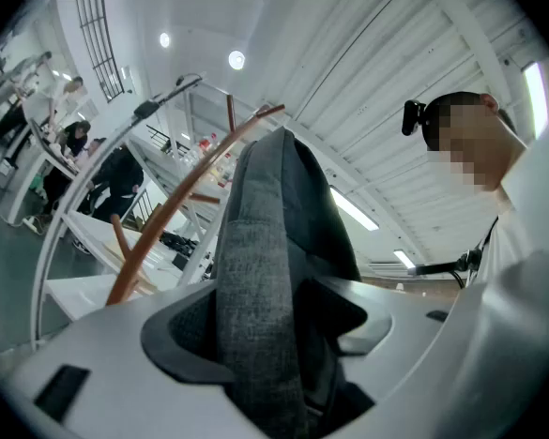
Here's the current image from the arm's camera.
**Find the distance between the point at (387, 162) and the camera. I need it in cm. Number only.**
142.4

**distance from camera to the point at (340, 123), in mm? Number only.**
1309

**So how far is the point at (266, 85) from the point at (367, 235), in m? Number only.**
3.410

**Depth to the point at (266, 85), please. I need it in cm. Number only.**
120.0

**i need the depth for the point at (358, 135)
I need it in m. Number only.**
1.325

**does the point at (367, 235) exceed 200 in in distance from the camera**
No

